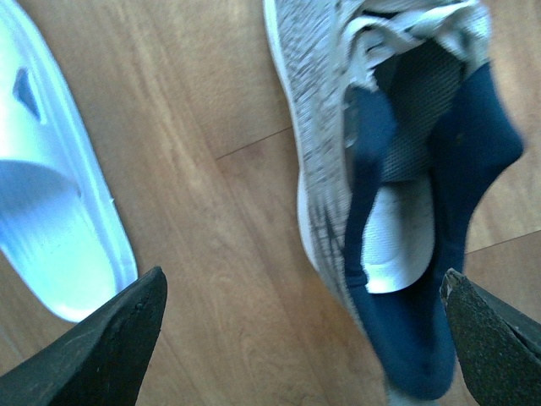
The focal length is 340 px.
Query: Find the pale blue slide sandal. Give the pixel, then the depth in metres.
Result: (51, 194), 0.227 metres
